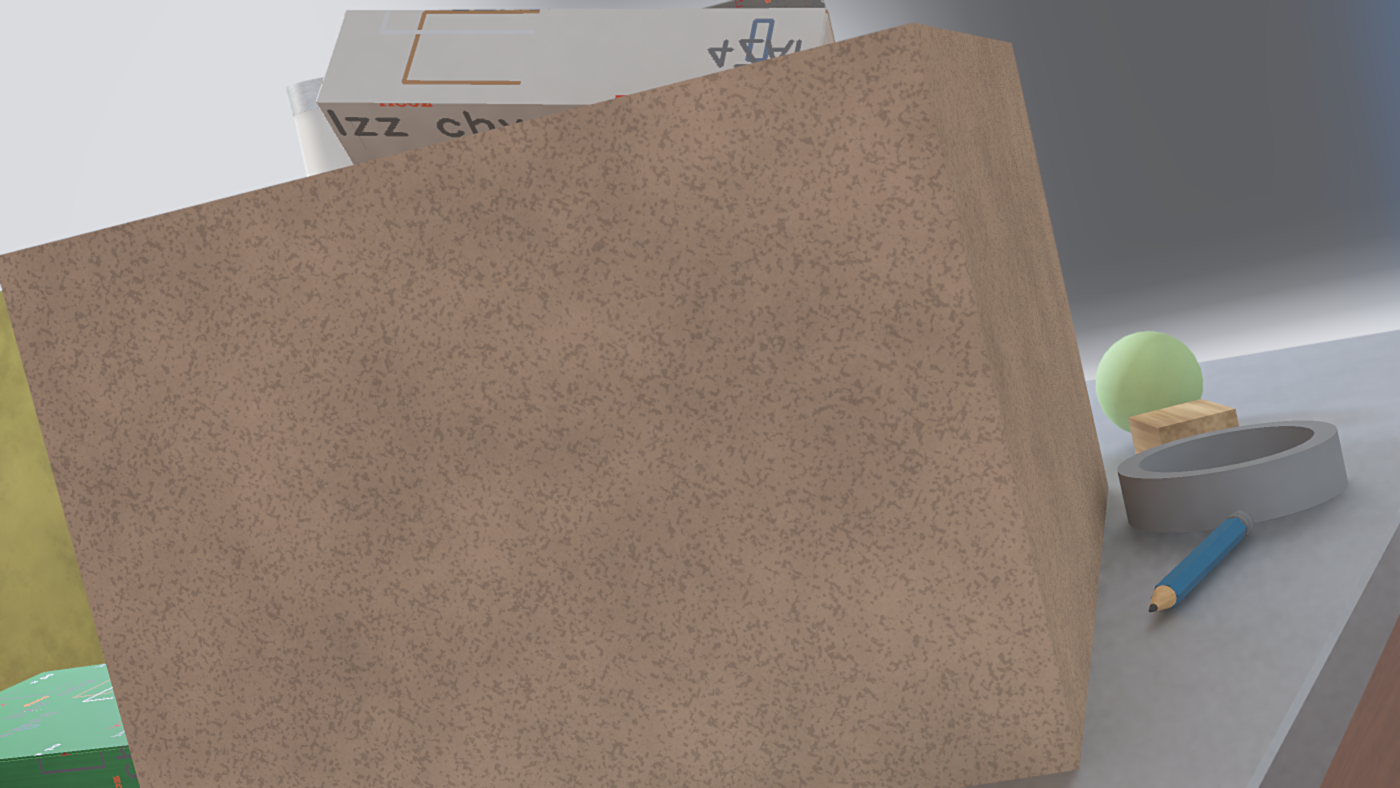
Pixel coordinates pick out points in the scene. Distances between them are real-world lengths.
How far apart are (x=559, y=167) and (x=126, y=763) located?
324 millimetres

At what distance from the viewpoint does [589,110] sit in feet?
1.86

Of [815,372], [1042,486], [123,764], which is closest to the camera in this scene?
[815,372]

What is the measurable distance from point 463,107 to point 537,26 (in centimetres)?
3.8

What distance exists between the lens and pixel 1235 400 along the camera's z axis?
1103 mm

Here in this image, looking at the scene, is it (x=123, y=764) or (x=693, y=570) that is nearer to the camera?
(x=693, y=570)

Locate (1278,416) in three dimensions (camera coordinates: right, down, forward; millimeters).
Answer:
(305, 12, 1026)

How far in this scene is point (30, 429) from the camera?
4.467ft

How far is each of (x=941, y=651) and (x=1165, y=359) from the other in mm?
498

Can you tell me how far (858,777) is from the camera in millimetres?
581

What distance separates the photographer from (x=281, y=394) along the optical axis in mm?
603

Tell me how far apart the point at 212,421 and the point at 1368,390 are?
66.6 cm

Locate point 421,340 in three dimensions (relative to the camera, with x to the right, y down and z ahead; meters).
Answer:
(-0.084, -0.016, 0.590)

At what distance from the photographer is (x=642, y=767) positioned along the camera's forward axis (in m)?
0.60

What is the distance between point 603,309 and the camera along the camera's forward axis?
0.57 meters

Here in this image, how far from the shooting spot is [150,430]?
2.018 ft

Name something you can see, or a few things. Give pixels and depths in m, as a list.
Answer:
- ball [1146, 376]: 1.024 m

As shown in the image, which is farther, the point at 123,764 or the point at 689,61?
the point at 123,764
